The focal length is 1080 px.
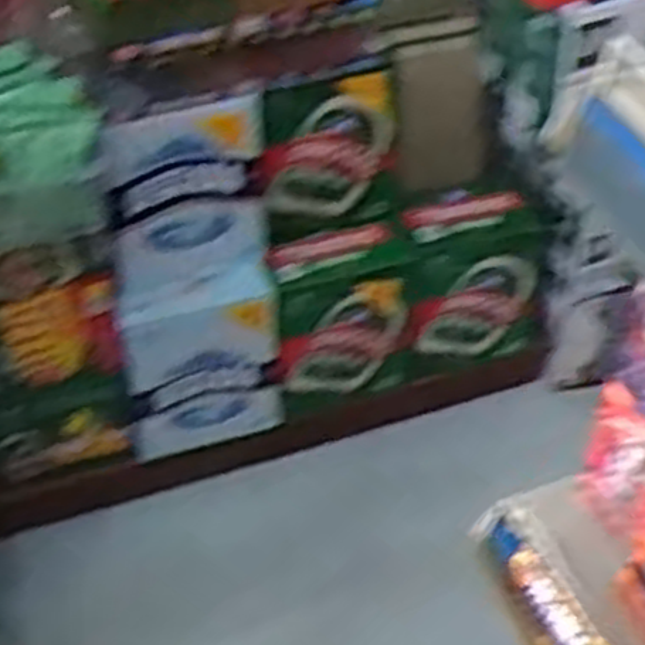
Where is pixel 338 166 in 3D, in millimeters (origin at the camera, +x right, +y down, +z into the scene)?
(23, -230, 1587)

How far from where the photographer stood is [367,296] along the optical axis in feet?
5.265

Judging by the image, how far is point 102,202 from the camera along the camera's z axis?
134.1 cm

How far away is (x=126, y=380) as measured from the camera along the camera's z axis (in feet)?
5.059

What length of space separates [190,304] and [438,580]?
534 mm

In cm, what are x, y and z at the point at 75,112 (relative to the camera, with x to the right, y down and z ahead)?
(-28.6, -24.4, 125.7)

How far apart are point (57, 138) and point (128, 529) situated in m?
0.606

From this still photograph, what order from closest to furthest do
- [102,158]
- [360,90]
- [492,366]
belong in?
[102,158] < [360,90] < [492,366]

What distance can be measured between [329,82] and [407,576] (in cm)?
71.4

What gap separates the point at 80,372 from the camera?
4.912ft

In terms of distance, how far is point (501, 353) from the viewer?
1.851 metres

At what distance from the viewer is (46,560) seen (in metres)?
1.466

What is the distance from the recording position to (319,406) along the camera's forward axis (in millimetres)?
1739

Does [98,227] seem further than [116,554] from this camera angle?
No

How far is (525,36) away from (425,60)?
31.9 centimetres

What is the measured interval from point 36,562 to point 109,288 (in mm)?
374

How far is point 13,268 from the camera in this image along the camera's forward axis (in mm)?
1317

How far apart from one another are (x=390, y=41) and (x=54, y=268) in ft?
1.981

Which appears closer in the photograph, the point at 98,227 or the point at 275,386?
the point at 98,227

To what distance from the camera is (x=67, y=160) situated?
4.149 feet

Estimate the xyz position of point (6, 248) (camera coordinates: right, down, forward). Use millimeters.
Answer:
(-374, -88, 1289)

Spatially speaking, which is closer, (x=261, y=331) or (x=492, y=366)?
(x=261, y=331)

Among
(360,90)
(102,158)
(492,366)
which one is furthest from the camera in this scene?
(492,366)
